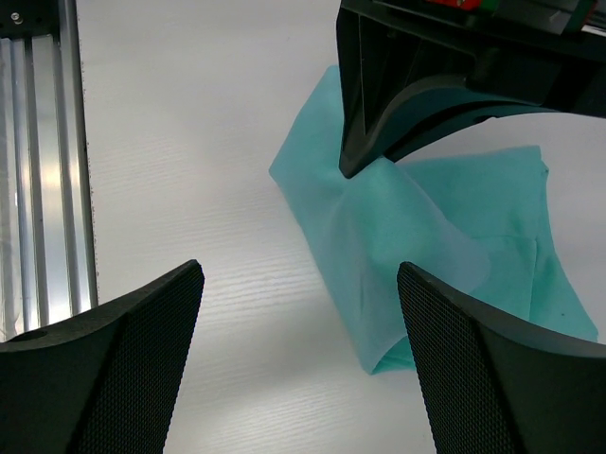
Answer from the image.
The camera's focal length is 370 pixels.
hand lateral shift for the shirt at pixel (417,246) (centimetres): right: 5.2
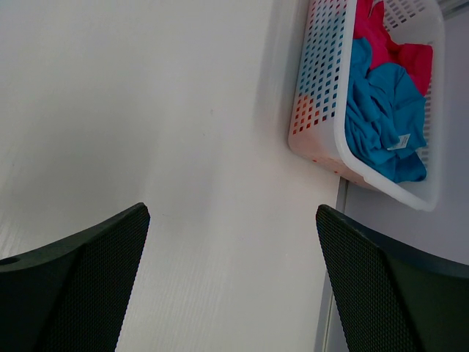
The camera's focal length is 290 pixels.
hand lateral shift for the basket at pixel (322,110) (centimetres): right: 9.6
